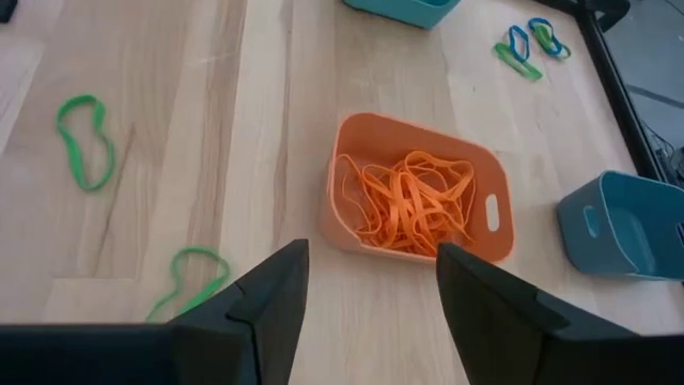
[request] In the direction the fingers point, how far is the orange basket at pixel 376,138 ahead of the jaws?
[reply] 8 in.
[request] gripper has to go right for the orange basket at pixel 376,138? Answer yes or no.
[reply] Yes.
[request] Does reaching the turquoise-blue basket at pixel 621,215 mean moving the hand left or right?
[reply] Right.
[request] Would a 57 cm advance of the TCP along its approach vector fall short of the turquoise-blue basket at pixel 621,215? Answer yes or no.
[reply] No.
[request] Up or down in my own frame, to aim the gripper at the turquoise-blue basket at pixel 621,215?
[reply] Down.
